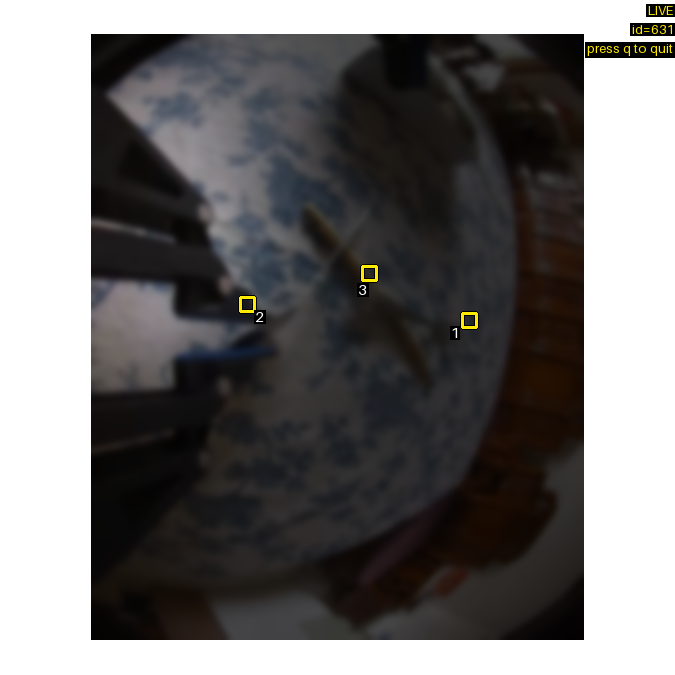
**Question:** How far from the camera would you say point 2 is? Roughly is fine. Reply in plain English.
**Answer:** The photo places point 2 at a depth of 92 mm.

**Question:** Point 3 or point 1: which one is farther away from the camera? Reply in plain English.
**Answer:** When point 3 and point 1 are compared by camera distance, the farther is point 1.

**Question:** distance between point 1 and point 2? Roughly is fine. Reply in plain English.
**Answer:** Point 1 and point 2 are 312 mm apart.

